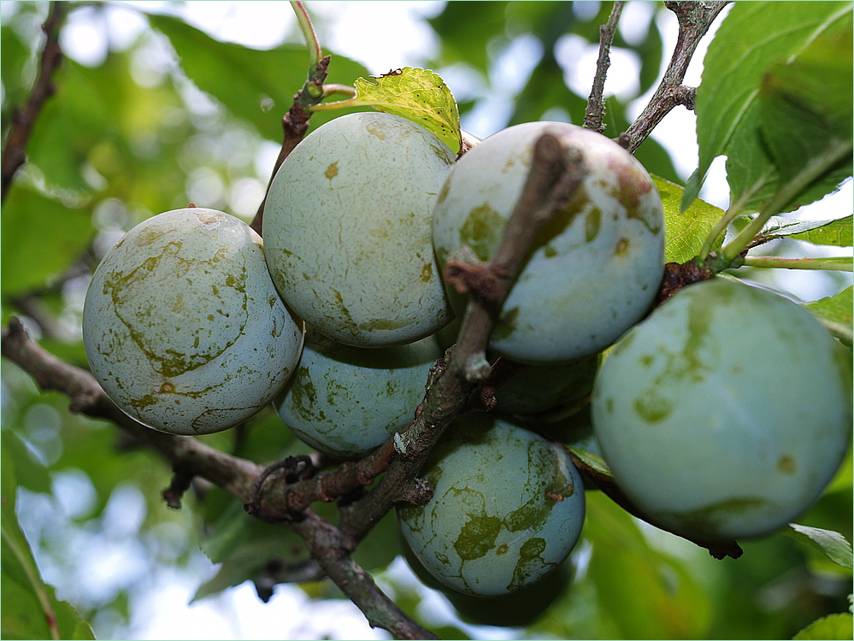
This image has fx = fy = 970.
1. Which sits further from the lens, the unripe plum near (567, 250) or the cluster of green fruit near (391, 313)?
the cluster of green fruit
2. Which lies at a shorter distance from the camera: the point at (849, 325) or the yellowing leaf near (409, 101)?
the point at (849, 325)
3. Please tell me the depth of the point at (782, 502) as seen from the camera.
11.7 centimetres
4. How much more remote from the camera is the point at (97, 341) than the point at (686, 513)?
3.4 centimetres
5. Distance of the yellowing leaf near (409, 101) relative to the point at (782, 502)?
8.4 centimetres
